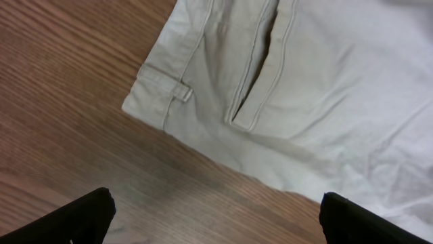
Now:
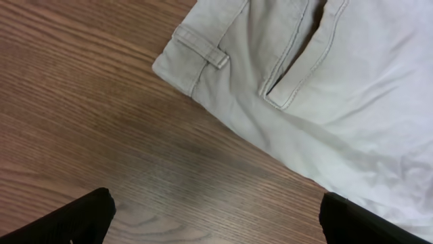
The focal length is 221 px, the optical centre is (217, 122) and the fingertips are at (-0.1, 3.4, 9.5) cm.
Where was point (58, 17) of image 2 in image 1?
[60, 13]
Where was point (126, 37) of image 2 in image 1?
[126, 46]
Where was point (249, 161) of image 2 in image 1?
[225, 183]
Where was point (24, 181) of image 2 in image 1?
out of view
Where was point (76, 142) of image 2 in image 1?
[52, 139]
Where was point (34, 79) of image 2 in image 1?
[21, 69]
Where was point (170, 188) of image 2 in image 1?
[143, 199]
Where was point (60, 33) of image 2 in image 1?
[59, 28]
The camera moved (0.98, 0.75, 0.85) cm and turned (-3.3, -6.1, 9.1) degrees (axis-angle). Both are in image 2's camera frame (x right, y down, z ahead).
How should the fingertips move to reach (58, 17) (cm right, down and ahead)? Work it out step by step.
Match in image 1: (60, 13)
Lens distortion: small
With the camera's turn undone = (60, 13) rotated by (3.3, 6.1, -9.1) degrees = (74, 29)
Disparity in x = 74 − 58 = 16 px
Pixels from centre = 74 − 217 = -143 px
Depth = (focal length × move right − pixels from centre × move ahead) / disparity = (221 × 0.98 − (-143) × 0.85) / 16 = (216.58 − (-121.55)) / 16 = 338.13 / 16 = 21.1 cm
Right of the camera ≈ -15.4 cm
Down from the camera ≈ -10.2 cm
Offset = (right, down, depth) − fingertips = (-15.4, -10.2, 21.1) − (-0.1, 3.4, 9.5) = (-15.3, -13.6, 11.6) cm
Would the fingertips close on that exact spot? no
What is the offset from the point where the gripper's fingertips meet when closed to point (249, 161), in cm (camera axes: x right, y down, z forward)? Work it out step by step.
Match in image 1: (225, 183)
Lens distortion: small
With the camera's turn undone = (225, 183) rotated by (3.3, 6.1, -9.1) degrees = (257, 166)
Disparity in x = 257 − 249 = 8 px, too small to triangulate
Depth ≈ 22.7 cm
Right of the camera = (x − centre x) × depth / focal length = (249 − 217) × 22.7 / 221 = 3.3 cm
Down from the camera = (y − centre y) × depth / focal length = (161 − 122) × 22.7 / 221 = 4.0 cm
Offset = (right, down, depth) − fingertips = (3.3, 4.0, 22.7) − (-0.1, 3.4, 9.5) = (3.4, 0.6, 13.2) cm
Would the fingertips close on that exact spot? no
